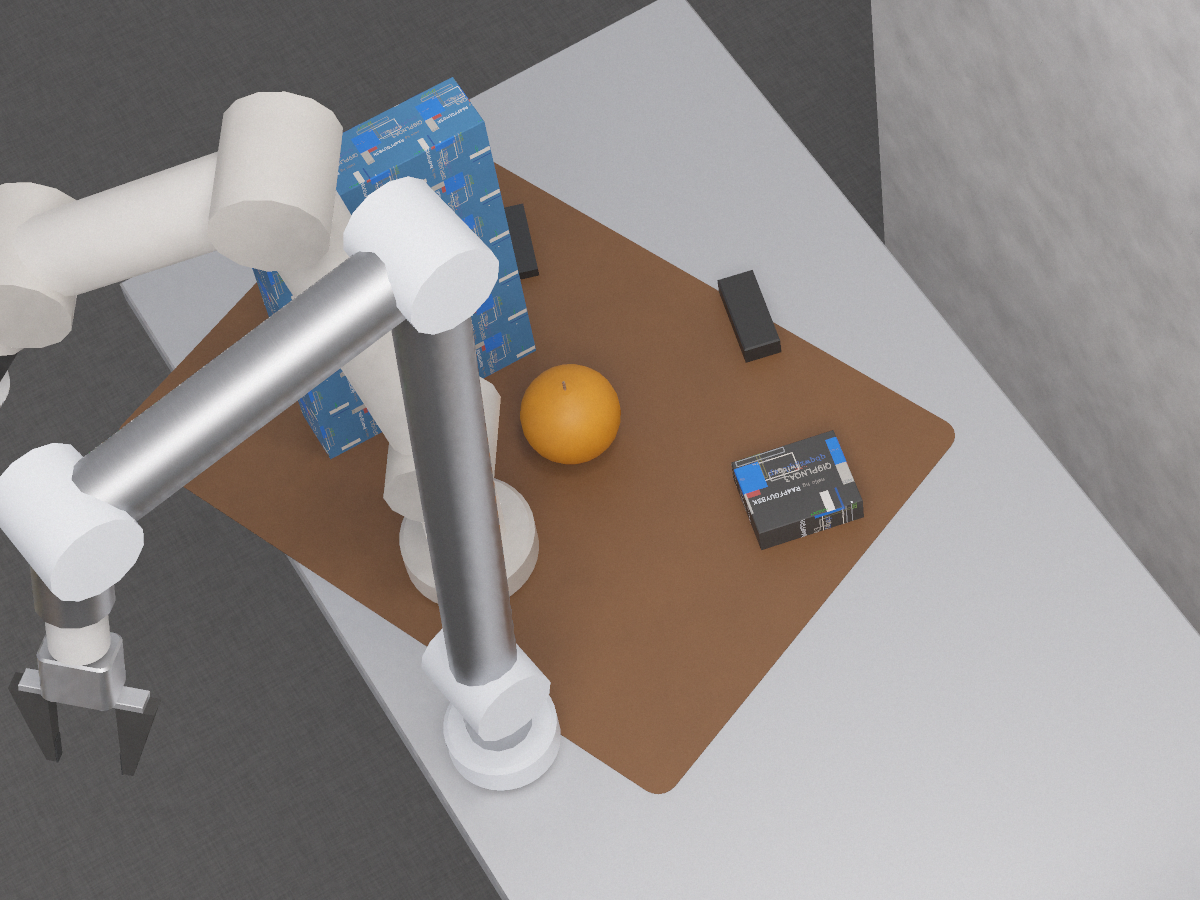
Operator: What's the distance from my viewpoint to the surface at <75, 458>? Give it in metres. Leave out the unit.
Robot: 2.03
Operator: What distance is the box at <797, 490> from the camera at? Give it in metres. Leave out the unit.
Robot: 2.62
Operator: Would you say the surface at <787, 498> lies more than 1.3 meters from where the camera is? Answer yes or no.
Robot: Yes
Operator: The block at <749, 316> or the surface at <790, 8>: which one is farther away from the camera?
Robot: surface at <790, 8>
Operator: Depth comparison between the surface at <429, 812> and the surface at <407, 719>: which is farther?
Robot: surface at <429, 812>
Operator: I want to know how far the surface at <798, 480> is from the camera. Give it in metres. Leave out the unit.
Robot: 2.62
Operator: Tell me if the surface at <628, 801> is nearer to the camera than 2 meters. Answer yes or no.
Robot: No
